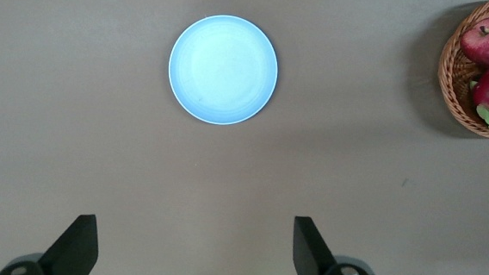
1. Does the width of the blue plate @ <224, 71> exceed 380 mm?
no
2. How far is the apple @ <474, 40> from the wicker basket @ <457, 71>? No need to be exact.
Roughly 97 mm.
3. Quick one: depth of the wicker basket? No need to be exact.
585 mm or so.
